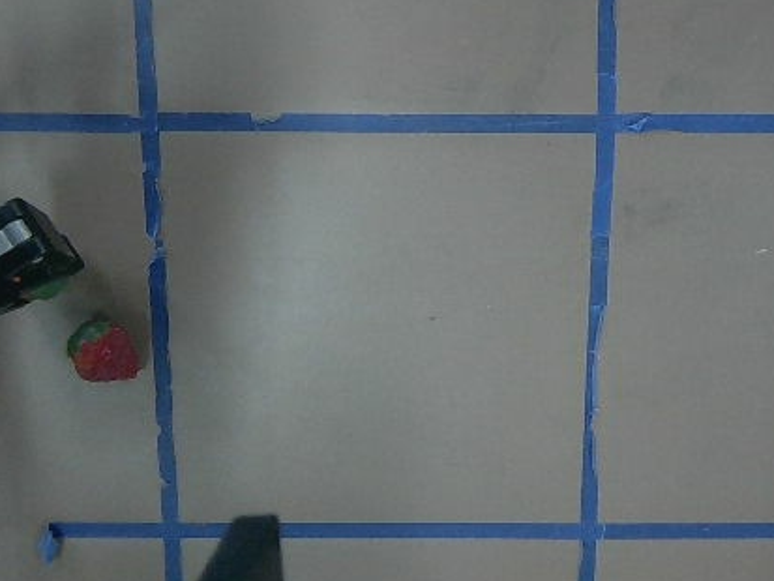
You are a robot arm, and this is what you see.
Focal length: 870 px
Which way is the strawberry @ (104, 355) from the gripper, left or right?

left

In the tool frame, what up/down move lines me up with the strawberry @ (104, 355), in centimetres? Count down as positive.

4.5

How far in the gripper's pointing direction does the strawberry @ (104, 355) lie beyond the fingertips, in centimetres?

29.3

